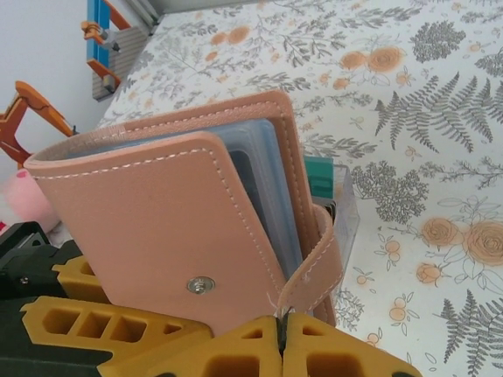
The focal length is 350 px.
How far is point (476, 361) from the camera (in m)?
0.261
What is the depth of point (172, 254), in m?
0.108
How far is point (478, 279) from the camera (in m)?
0.283
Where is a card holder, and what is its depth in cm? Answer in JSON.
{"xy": [160, 217], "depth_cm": 9.9}
